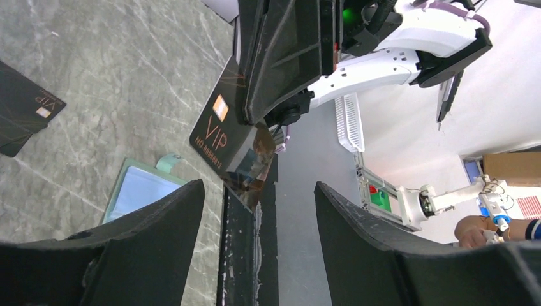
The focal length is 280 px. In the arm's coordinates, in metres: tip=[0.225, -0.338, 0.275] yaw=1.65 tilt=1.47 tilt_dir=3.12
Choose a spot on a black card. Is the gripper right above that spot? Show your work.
Black card: at (233, 145)
Going straight down, the gripper lands at: (105, 253)
Offset right in the image ≈ -0.018 m (as if seen from straight overhead; perspective puts the point's pixel right of the landing spot)
Offset up in the image ≈ 0.019 m
Image right, in the arm's axes = (cos(yaw), sin(yaw)) = (cos(1.65), sin(1.65)) = (-0.079, 0.997)
Image up, in the arm's axes = (-sin(yaw), cos(yaw)) = (-0.997, -0.079)
Move = offset right × image right + offset up × image up = -0.018 × (-0.079, 0.997) + 0.019 × (-0.997, -0.079) = (-0.018, -0.019) m
Target = tip + move = (0.225, -0.338) + (-0.018, -0.019) = (0.207, -0.357) m
Length of the move = √((-0.018)² + (-0.019)²) = 0.026 m
Lined up (within 0.02 m)? 0.026 ≥ 0.02, so no
